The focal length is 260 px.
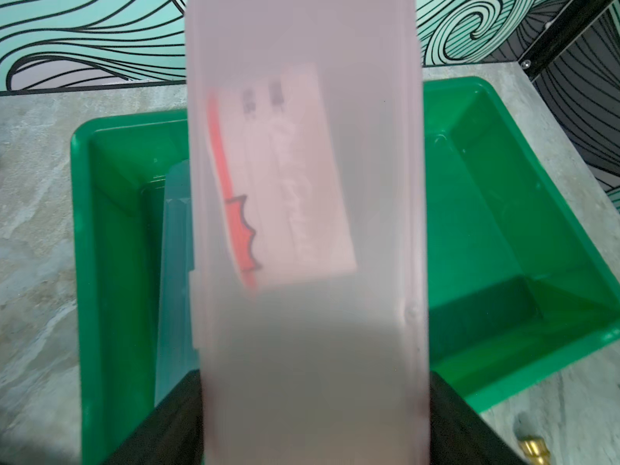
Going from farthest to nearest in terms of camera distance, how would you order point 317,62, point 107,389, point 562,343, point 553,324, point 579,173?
point 579,173 → point 553,324 → point 562,343 → point 107,389 → point 317,62

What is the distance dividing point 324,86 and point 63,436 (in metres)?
0.252

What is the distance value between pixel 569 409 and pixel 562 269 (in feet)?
0.378

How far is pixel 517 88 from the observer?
38.6cm

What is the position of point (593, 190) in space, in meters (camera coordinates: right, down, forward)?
(0.367, -0.050, 0.329)

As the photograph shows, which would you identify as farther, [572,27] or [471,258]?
[572,27]

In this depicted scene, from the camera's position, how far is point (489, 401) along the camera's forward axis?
166 millimetres

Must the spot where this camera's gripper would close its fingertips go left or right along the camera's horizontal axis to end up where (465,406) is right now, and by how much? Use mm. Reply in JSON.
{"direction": "right", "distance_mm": 43}

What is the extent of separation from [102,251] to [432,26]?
0.448m

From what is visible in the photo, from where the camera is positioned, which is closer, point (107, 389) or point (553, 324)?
point (107, 389)

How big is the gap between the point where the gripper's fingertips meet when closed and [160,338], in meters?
0.149

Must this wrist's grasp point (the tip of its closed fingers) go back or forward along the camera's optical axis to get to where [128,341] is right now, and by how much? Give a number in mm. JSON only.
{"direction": "forward", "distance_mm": 74}

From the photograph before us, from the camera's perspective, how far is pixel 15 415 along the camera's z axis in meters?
0.172

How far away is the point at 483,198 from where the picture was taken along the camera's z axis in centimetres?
29.4

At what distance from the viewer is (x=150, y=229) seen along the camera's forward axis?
0.232 meters

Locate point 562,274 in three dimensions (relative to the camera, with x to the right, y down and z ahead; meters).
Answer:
(0.230, 0.036, 0.231)

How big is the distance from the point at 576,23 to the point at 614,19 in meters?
0.042

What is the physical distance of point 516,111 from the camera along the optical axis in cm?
37.0

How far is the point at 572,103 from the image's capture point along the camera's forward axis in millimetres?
407

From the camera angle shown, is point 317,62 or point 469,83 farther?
point 469,83

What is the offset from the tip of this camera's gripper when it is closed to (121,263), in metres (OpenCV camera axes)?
(-0.135, -0.030, 0.092)

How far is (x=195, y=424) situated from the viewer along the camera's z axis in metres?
0.076

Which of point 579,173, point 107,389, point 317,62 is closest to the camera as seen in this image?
point 317,62

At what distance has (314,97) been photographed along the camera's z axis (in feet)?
0.278

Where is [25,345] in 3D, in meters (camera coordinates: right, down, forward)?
(-0.202, 0.075, 0.188)

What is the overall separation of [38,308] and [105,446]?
13.1cm

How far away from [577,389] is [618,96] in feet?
1.281
